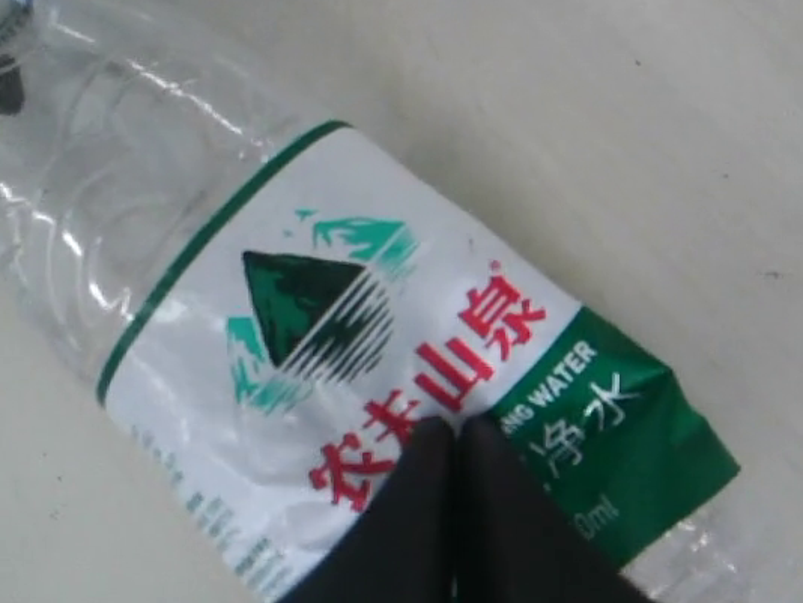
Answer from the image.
> How much does the wrist need to advance for the fingertips to be even with the bottle @ (319, 293)? Give it in centimetres. Number only.
1.0
> In the wrist view, how should the gripper be shifted to sit in line with the bottle @ (319, 293)? Give it in centimetres.
left: 2.3, up: 2.7
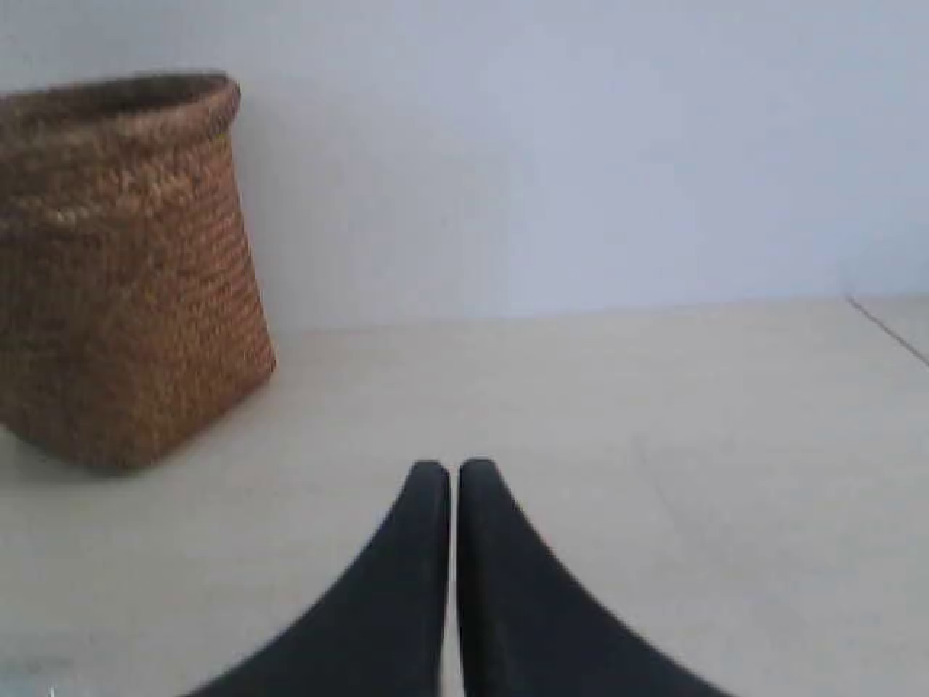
> How much does the wrist need to advance for the fingertips to be even with the wicker basket @ (124, 262)? Give it in centimetres. Number only.
33.0
